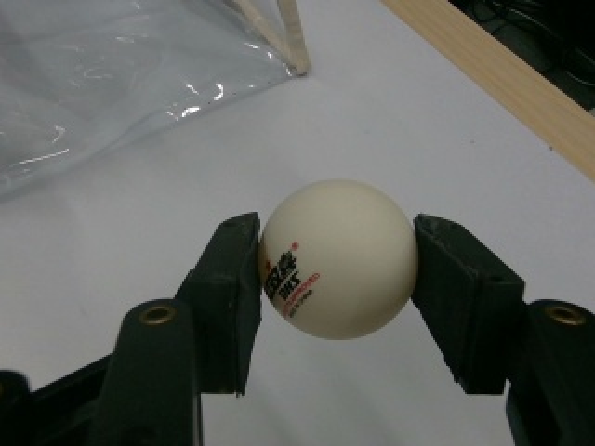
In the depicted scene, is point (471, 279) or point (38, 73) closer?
point (471, 279)

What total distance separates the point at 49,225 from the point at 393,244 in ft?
0.599

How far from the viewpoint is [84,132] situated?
229mm

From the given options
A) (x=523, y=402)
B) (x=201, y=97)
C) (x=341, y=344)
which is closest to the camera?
(x=523, y=402)

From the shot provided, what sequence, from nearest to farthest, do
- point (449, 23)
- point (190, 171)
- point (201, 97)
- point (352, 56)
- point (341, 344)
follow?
1. point (341, 344)
2. point (190, 171)
3. point (201, 97)
4. point (352, 56)
5. point (449, 23)

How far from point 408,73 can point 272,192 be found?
14.9cm

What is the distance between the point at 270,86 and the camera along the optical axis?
26.8 centimetres

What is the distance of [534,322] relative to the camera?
0.064 meters

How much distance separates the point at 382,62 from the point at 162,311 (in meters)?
0.277

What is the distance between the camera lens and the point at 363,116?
0.267 metres

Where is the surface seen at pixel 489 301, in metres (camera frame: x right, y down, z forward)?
(0.033, 0.014, 0.069)

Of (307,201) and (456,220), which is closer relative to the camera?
(307,201)

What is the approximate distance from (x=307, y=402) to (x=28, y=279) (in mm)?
138

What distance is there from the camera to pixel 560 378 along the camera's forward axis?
0.053m

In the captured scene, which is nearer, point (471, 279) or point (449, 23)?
point (471, 279)

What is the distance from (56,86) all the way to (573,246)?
1.061 feet

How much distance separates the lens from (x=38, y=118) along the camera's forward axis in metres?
0.229

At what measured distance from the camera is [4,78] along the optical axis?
0.786 feet

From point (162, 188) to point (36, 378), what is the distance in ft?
0.338

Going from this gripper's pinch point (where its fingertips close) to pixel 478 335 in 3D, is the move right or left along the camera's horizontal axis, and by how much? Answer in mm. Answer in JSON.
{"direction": "right", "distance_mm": 22}

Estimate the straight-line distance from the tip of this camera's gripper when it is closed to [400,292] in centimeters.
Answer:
3.1

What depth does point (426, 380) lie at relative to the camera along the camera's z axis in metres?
0.188

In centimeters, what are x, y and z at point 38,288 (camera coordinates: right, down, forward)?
(-11.7, 3.0, 18.3)

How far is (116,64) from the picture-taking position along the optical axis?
25.8 centimetres

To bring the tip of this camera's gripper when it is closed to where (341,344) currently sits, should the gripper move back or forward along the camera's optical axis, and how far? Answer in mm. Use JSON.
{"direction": "forward", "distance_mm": 78}

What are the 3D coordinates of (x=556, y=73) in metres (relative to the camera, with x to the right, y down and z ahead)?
(0.899, -0.519, 1.374)

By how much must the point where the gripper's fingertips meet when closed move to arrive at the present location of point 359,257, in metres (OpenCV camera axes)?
(0.001, 0.000, -0.033)
